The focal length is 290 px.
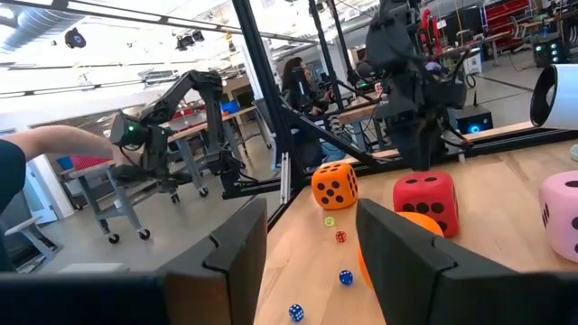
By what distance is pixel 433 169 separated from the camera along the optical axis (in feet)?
2.176

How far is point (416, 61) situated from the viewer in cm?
44.3

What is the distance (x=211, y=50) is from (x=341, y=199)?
5.829 m

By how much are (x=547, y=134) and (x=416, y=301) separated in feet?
2.433

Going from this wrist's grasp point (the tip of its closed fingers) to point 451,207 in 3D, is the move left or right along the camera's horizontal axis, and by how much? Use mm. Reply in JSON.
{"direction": "right", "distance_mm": 212}

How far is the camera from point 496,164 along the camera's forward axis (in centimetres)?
58.7

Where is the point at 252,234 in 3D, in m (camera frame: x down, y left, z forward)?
(0.020, 0.009, 0.078)

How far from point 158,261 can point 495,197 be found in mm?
2893

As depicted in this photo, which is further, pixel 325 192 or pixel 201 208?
pixel 201 208

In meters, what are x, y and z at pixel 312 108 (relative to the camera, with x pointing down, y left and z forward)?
(-0.390, -0.193, 2.249)

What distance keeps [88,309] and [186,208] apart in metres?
4.280

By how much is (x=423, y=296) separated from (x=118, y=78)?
20.456ft

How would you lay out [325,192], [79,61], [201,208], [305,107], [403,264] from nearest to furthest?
[403,264], [325,192], [305,107], [201,208], [79,61]

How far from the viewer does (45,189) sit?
4.838 metres

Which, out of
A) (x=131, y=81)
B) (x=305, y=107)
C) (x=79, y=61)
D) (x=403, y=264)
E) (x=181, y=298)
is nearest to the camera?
(x=181, y=298)

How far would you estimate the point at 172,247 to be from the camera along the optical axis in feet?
9.648

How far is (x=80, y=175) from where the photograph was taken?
369.9cm

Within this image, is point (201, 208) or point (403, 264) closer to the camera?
point (403, 264)

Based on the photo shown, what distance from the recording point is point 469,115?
2.260 metres

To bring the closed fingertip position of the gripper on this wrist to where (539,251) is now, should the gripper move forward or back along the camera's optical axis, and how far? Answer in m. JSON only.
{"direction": "forward", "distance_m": 0.235}

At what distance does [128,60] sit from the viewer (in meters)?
5.266

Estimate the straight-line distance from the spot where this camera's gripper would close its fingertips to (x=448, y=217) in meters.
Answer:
0.365

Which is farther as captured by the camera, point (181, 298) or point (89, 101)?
point (89, 101)

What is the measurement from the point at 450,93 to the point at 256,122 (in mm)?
5859

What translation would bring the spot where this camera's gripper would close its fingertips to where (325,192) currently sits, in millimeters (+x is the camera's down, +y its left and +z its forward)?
(51, -70, 514)

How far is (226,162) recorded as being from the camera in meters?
0.947

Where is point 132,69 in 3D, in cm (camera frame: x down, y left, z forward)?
(-165.2, 285.3, 537.1)
